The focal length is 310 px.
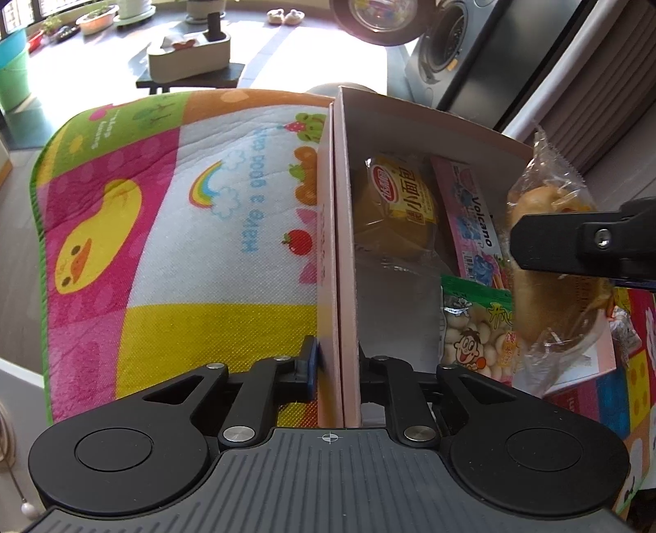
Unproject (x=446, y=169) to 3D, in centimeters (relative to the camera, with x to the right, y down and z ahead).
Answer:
(8.7, -8.0, 21.5)

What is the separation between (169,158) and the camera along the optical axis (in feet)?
0.769

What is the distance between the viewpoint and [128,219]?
0.213m

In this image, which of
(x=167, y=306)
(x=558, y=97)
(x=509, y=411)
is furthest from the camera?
(x=558, y=97)

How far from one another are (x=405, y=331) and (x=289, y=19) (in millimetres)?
1920

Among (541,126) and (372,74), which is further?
(372,74)

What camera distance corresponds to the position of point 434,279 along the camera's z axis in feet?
0.634

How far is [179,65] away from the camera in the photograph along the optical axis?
594 millimetres

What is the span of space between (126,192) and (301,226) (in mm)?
175

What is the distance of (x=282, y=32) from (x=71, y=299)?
174.6cm

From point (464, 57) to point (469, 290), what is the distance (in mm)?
852

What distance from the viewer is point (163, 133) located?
242 millimetres

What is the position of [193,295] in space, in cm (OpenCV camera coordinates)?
(-8.3, 1.3, 17.0)

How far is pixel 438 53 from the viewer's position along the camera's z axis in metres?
0.848

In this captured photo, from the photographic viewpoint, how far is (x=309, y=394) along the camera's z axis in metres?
0.096

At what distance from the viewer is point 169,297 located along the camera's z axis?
16.9 cm

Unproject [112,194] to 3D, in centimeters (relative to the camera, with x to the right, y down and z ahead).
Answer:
(-20.9, -7.6, 23.2)

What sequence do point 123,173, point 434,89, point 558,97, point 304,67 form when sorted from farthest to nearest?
point 304,67
point 434,89
point 558,97
point 123,173

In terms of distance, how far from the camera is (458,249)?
18.8 cm

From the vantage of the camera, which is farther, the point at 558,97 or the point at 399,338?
the point at 558,97

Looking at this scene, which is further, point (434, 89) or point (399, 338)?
point (434, 89)

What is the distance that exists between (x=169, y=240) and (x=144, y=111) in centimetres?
18.7

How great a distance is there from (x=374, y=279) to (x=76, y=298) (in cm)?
22.8
